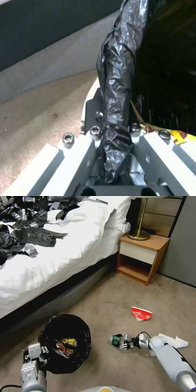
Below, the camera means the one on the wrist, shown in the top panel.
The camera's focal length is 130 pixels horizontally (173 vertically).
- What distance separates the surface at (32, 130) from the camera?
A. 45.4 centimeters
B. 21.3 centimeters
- A
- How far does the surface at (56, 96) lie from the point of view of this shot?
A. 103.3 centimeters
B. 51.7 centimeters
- B
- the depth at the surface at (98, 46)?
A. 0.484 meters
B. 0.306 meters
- A
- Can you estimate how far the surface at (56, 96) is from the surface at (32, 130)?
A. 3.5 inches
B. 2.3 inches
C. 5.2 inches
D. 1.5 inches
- C
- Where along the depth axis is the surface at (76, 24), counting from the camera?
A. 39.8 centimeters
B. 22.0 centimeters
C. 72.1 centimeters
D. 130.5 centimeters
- A
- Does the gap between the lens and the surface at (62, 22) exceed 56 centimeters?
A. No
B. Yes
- A
